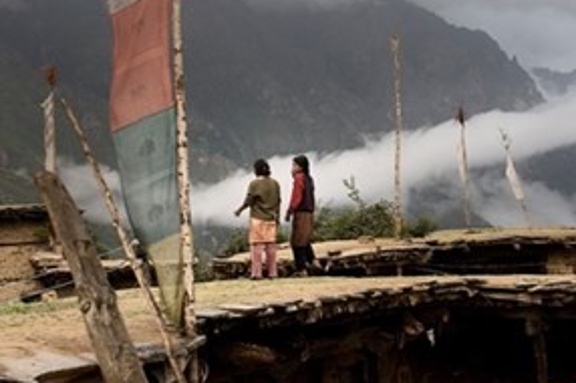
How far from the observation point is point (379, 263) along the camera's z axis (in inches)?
732

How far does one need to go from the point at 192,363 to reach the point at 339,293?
3.52m

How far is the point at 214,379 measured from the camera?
11371 mm

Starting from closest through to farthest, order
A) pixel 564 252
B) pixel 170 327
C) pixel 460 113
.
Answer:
1. pixel 170 327
2. pixel 564 252
3. pixel 460 113

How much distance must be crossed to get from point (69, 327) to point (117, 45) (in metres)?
2.96

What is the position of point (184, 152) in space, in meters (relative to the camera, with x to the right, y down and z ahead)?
(-0.91, -0.35, 8.01)

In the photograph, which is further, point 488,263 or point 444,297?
point 488,263

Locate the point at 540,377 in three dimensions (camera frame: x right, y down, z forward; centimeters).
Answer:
(426, 313, 1505)

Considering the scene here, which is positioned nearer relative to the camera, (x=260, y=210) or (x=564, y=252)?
(x=260, y=210)

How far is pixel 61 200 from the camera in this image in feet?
21.0

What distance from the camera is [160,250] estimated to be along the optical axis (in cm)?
809

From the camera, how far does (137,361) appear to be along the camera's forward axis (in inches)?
258

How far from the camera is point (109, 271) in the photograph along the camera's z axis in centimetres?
1973

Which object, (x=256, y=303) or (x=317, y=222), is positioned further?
(x=317, y=222)

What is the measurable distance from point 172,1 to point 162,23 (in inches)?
10.3

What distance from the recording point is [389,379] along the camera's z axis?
52.3 feet

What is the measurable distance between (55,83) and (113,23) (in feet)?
34.9

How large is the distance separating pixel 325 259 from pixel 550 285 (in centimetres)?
510

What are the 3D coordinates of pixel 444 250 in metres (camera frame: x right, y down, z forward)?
(3.58, 1.36, 20.43)

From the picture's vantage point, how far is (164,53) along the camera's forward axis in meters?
7.85

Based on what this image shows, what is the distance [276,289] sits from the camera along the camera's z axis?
485 inches

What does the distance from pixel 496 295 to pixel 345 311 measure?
397cm

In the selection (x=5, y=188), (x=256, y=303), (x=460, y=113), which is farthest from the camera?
(x=5, y=188)
